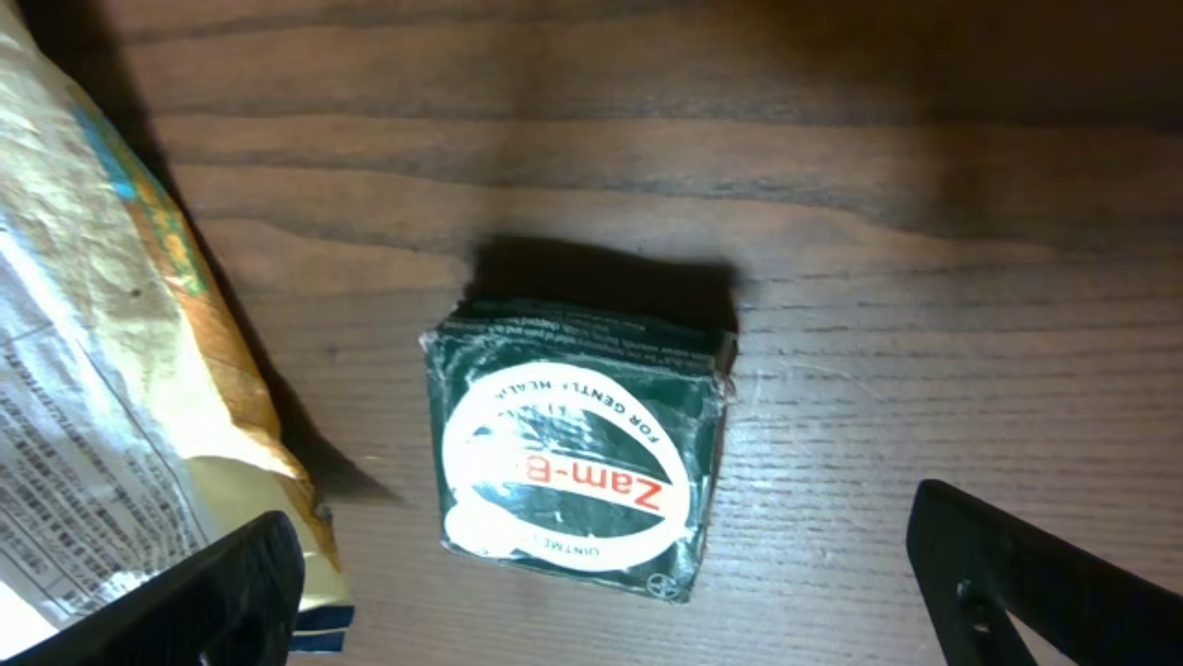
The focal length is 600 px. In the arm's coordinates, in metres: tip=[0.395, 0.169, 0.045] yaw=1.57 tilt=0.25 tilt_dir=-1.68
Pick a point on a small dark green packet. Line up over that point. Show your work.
Small dark green packet: pixel (577, 389)
Spot straight below the gripper: (620, 451)
Error right in the image ~ -0.009 m
Error up in the image ~ 0.012 m
Image right, in the arm's axes = (cos(yaw), sin(yaw)) = (cos(1.57), sin(1.57)) = (0.001, 1.000)
Image up, in the arm's axes = (-sin(yaw), cos(yaw)) = (-1.000, 0.001)
Move = error right * image right + error up * image up = -0.009 * (0.001, 1.000) + 0.012 * (-1.000, 0.001) = (-0.012, -0.009) m
New position = tip + move = (0.395, 0.169) + (-0.012, -0.009) = (0.383, 0.160) m
Length of the move = sqrt((-0.012)**2 + (-0.009)**2) = 0.015 m
Already lined up (within 0.02 m)? 0.015 < 0.02, so yes
